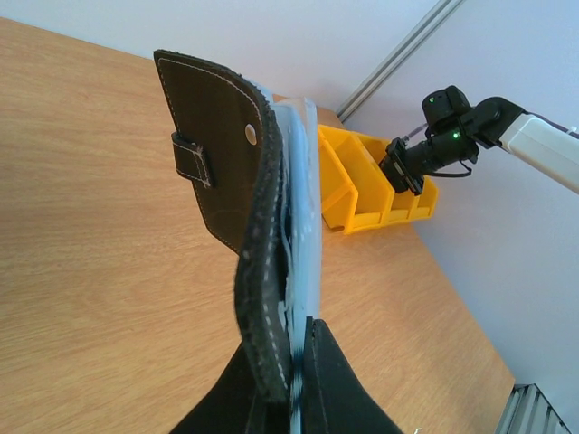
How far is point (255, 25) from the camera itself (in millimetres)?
576

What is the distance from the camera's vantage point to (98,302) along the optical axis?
286mm

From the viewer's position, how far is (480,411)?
53.0cm

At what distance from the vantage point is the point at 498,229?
712mm

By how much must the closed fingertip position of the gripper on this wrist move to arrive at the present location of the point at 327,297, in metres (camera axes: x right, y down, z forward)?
(0.054, 0.076, 0.370)

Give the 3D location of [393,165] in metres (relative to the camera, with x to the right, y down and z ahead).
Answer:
(0.189, -0.088, 0.629)

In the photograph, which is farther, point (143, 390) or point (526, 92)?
point (526, 92)

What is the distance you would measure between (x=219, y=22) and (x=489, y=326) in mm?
775

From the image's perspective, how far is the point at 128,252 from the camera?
328 millimetres

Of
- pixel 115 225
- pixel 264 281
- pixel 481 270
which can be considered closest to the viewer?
pixel 264 281

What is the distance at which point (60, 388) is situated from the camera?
0.239 meters

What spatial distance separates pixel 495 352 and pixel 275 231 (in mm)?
779

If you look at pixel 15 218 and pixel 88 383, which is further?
pixel 15 218

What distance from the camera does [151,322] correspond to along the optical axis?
0.303 metres

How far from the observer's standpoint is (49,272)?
27.7 centimetres

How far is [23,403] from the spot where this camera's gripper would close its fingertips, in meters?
0.229

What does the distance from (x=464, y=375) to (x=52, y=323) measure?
0.575m

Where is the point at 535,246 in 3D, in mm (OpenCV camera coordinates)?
(478, 62, 675)

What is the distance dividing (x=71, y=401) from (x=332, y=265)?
351 millimetres

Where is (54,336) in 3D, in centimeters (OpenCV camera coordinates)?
(-16.8, 8.9, 25.4)

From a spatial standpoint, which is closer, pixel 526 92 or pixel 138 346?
pixel 138 346

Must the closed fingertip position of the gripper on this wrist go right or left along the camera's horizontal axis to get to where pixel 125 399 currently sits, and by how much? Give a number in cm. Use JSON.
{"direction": "left", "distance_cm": 12.0}

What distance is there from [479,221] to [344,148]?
13.26 inches

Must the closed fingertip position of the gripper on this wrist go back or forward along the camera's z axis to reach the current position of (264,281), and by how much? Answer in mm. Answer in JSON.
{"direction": "back", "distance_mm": 36}

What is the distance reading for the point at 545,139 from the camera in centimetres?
47.8

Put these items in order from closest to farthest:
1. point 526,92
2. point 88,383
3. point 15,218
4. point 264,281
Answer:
point 264,281 < point 88,383 < point 15,218 < point 526,92

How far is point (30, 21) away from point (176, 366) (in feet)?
1.424
